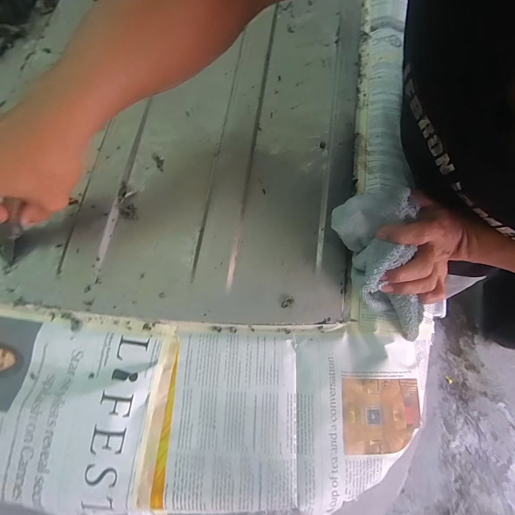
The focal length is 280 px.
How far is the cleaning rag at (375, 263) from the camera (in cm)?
30.5
